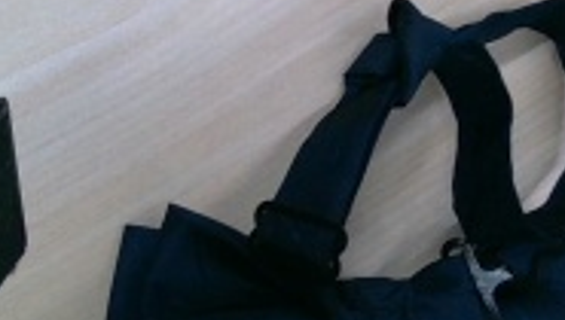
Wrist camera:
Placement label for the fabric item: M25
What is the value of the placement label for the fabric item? M25
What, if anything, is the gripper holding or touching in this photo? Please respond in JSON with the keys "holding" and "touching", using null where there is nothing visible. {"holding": null, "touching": null}
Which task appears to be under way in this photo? Possibly handling a strapped fabric item
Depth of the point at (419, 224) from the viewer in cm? 16.9
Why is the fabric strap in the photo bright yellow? The fabric strap is not bright yellow; it is a dark navy blue.
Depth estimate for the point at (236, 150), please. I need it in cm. 16.7
